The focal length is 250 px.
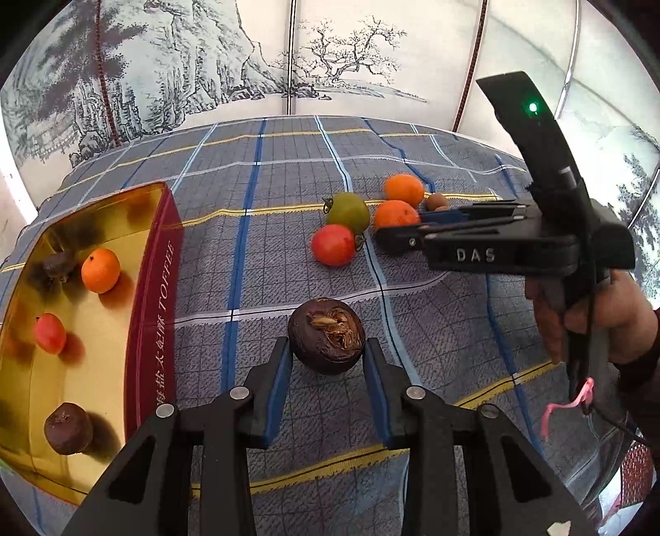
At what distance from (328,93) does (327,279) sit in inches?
23.10

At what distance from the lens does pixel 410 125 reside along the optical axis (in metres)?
0.461

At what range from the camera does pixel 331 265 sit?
0.182 meters

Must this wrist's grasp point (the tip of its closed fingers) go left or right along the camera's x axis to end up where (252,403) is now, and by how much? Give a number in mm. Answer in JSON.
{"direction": "left", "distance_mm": 25}

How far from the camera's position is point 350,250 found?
0.178 metres

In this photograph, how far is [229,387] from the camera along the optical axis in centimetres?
12.9

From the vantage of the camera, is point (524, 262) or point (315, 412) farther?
point (315, 412)

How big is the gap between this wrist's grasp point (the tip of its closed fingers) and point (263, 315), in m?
0.053

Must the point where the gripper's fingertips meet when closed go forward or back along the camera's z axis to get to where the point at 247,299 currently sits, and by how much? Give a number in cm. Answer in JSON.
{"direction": "forward", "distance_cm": 3.7}

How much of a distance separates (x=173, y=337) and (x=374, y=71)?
69.8 cm

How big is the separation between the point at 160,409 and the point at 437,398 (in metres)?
0.093

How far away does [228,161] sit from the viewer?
29.4 cm

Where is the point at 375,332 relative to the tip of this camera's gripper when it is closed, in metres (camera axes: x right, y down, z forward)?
(0.031, -0.001, 0.029)

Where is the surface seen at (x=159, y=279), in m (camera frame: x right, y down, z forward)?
(-0.107, 0.000, 0.136)

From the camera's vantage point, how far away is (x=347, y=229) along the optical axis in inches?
7.12

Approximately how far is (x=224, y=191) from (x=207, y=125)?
0.308m

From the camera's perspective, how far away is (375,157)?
0.320 metres

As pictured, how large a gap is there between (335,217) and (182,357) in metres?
0.149

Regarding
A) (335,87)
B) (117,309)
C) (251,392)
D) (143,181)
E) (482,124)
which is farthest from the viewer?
(482,124)

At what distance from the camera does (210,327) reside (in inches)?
5.96

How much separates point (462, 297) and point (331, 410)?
0.123m

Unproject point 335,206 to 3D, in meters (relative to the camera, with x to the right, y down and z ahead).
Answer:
(0.005, -0.058, 0.193)

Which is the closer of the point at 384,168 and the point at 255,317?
the point at 255,317

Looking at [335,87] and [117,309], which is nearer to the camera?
[117,309]

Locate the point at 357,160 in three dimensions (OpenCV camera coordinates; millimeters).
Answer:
(38, -160, 311)

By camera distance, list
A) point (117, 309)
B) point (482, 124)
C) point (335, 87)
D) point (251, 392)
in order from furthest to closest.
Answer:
point (482, 124), point (335, 87), point (117, 309), point (251, 392)

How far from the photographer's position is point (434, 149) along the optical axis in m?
0.384
